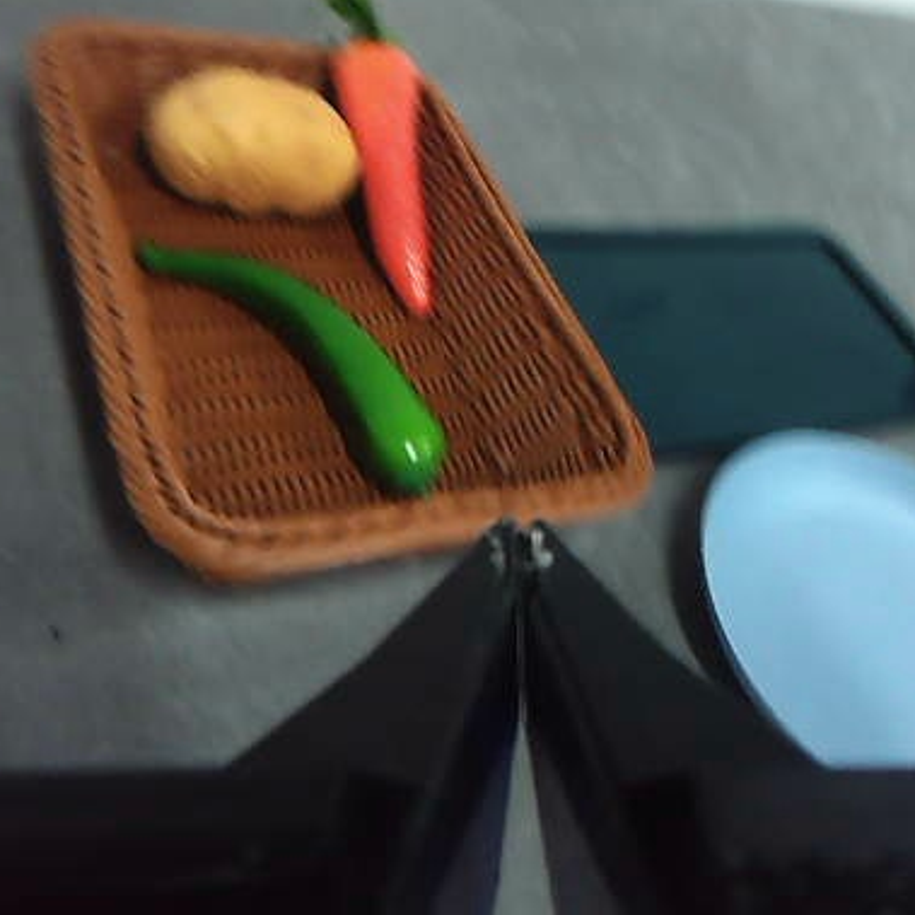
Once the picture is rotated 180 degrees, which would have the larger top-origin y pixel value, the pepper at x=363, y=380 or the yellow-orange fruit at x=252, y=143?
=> The yellow-orange fruit.
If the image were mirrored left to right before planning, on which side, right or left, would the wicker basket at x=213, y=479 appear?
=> Right.
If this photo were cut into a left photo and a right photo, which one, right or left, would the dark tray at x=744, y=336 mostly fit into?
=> Right.
